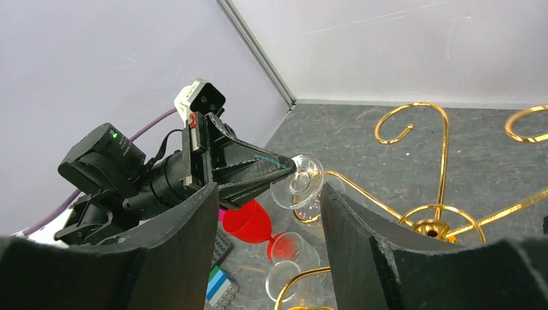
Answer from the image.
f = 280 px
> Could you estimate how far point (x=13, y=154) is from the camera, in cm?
60.3 cm.
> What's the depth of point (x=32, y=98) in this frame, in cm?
60.6 cm.
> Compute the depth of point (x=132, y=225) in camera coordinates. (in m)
0.329 m.
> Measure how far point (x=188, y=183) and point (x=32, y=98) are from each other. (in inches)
23.2 in.
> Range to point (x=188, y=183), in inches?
10.1 in.
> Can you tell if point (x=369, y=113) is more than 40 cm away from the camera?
Yes.
